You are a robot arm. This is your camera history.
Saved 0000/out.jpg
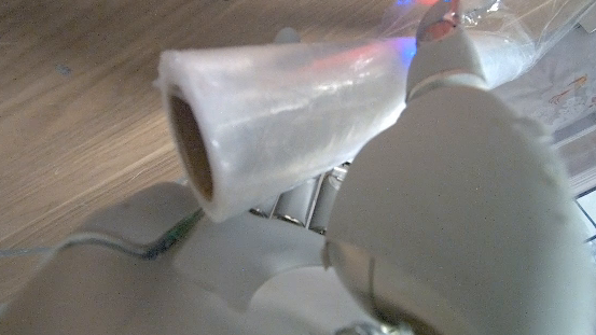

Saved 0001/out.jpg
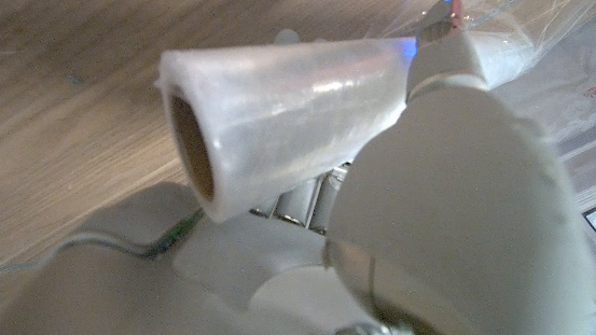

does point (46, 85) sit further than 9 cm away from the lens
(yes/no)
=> yes
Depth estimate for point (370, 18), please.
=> It's roughly 20.5 cm from the lens.
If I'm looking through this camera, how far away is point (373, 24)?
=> That's 21.3 cm.
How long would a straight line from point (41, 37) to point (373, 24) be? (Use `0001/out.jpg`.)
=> About 22.1 cm apart.
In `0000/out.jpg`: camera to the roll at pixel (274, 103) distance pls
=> Close to 7.2 cm.
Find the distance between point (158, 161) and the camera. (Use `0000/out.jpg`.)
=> About 28.5 cm from the camera.
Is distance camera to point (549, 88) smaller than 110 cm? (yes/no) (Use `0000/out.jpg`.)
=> yes
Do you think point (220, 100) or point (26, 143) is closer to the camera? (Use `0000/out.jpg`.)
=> That would be point (220, 100).
